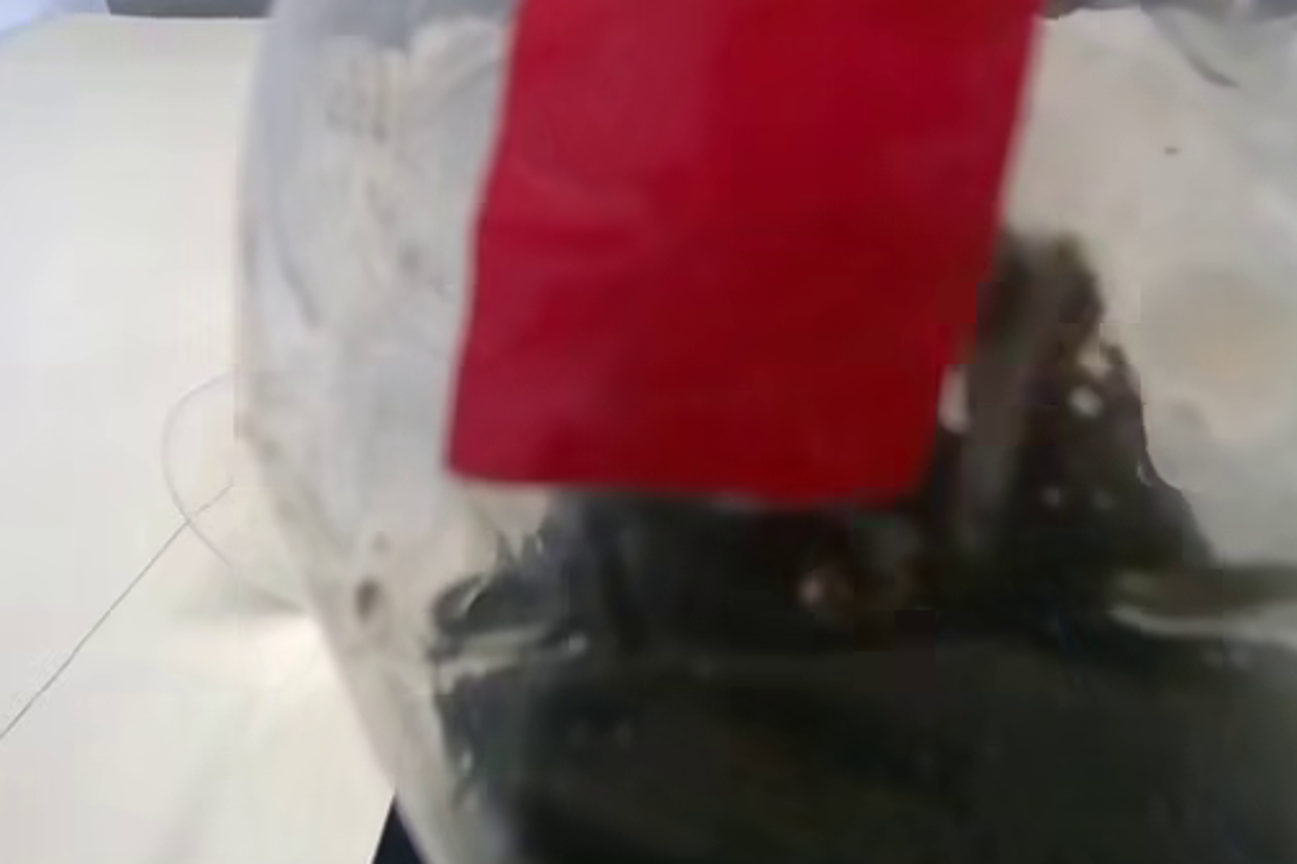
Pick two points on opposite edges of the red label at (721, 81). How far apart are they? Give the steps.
Real span ≈ 6.4 cm
Edges: (513, 41), (1011, 137)
Span in pixels = √((1011 - 513)² + (137 - 41)²) = 507 px
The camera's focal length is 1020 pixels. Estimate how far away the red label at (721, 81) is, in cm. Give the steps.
Distance = focal length × real span / span in pixels = 1020 × 6.4 / 507 = 12.9 cm
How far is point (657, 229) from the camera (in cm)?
11.6
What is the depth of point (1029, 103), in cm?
12.8
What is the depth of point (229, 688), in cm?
22.6
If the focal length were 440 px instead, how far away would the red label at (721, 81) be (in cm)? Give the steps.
Distance = focal length × real span / span in pixels = 440 × 6.4 / 507 = 5.6 cm
